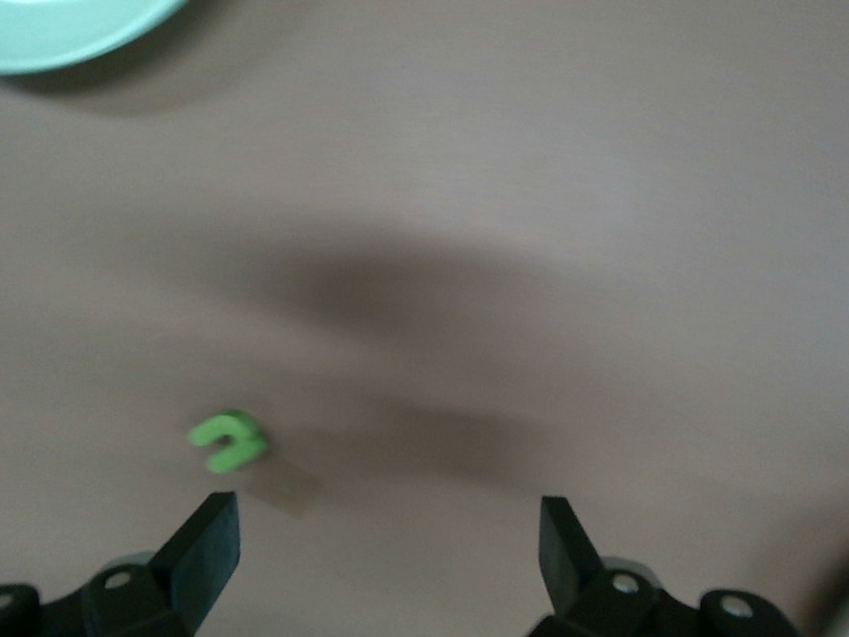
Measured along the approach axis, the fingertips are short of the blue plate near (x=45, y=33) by 46 millimeters.
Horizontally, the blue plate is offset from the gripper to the left.
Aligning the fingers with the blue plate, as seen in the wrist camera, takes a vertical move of 162 millimeters up.
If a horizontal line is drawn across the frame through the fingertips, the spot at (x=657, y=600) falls below it.
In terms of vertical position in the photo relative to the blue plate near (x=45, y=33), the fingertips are further down.
